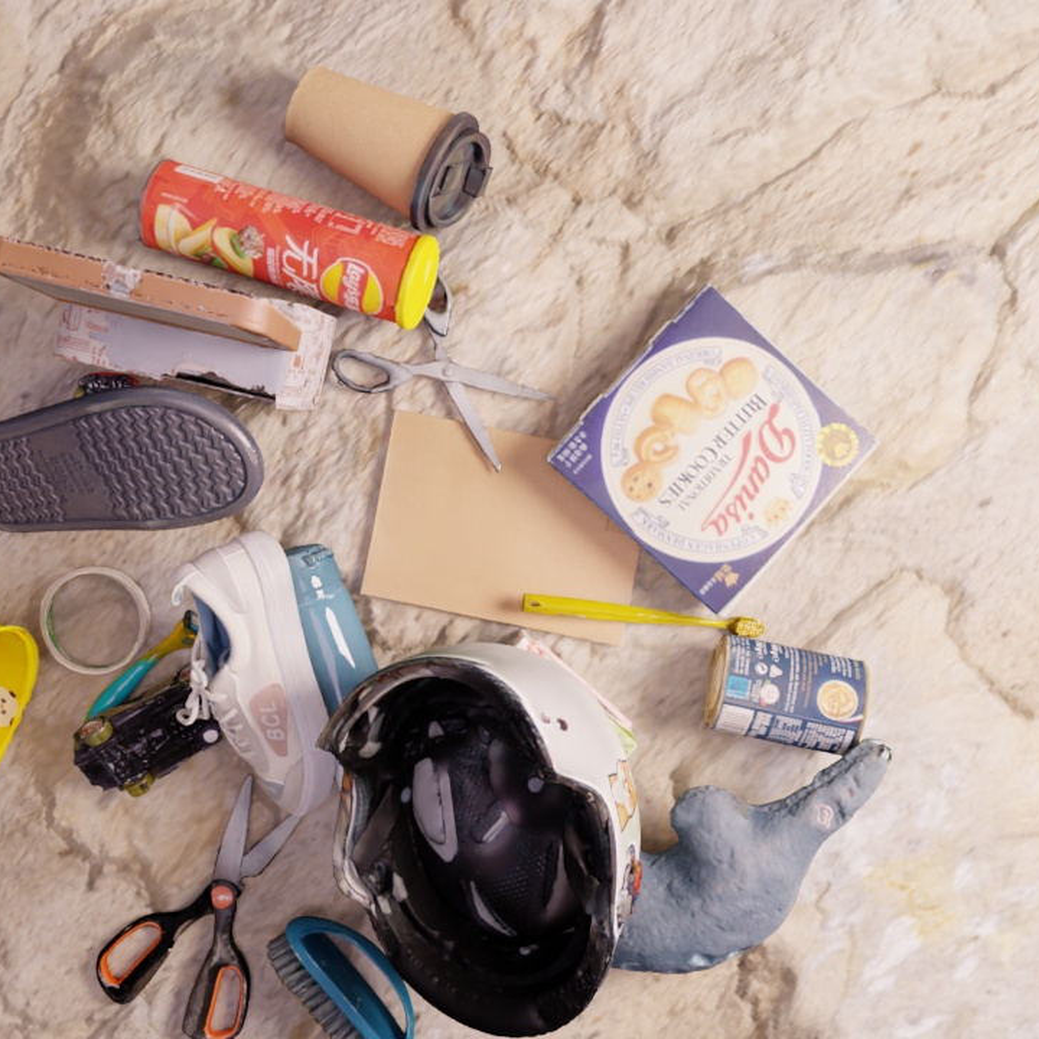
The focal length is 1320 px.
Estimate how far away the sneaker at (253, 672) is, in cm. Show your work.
Edge pixels: (220, 545), (291, 814)
Actual size parallel to the image plane ~ 20.4 cm
Size in pixels = sqrt((291 - 220)**2 + (814 - 545)**2) = 278 px
Depth = focal length * actual size / size in pixels = 1320 * 20.4 / 278 = 96.9 cm
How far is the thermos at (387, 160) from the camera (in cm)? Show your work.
Edge pixels: (303, 75), (478, 196)
Actual size parallel to the image plane ~ 15.8 cm
Size in pixels = sqrt((478 - 303)**2 + (196 - 75)**2) = 213 px
Depth = focal length * actual size / size in pixels = 1320 * 15.8 / 213 = 97.9 cm
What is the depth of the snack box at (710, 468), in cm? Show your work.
Edge pixels: (795, 365), (634, 541)
Actual size parallel to the image plane ~ 18.1 cm
Size in pixels = sqrt((795 - 634)**2 + (541 - 365)**2) = 239 px
Depth = focal length * actual size / size in pixels = 1320 * 18.1 / 239 = 100.0 cm
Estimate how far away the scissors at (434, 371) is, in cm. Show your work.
Edge pixels: (438, 275), (550, 401)
Actual size parallel to the image plane ~ 13.0 cm
Size in pixels = sqrt((550 - 438)**2 + (401 - 275)**2) = 169 px
Depth = focal length * actual size / size in pixels = 1320 * 13.0 / 169 = 101.5 cm
